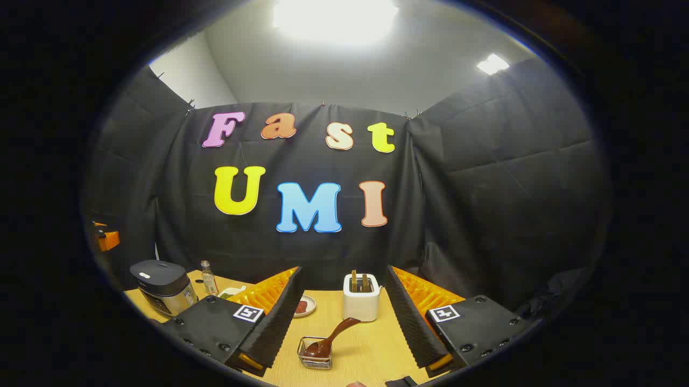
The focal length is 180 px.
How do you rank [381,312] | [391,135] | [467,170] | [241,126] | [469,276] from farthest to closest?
[391,135]
[241,126]
[467,170]
[469,276]
[381,312]

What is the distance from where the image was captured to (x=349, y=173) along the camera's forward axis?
1.12 metres

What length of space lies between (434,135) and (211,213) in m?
1.57

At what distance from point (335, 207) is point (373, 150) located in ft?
1.81

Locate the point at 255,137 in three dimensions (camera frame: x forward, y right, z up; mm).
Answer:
(1007, -619, 463)

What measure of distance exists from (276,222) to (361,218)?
1.661 feet

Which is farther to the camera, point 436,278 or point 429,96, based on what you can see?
point 429,96

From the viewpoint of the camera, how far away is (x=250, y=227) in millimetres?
877

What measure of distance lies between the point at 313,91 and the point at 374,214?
276.4 cm

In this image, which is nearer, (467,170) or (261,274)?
(467,170)

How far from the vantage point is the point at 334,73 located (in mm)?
2027

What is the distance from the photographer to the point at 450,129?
2.834 feet

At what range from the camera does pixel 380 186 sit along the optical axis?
1.13 metres

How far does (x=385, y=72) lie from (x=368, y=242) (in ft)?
8.64

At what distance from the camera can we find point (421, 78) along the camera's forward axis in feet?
6.08

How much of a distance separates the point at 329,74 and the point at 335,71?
0.12 m

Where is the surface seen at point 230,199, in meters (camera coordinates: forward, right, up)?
(0.869, -0.691, -0.020)

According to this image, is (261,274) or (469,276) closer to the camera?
(469,276)

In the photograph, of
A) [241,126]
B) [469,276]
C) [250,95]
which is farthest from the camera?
[250,95]

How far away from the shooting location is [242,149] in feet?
3.15

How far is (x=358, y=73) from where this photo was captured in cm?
200.4

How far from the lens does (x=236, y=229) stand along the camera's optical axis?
848 mm

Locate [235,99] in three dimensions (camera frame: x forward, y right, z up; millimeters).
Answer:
(2543, -2376, 2369)
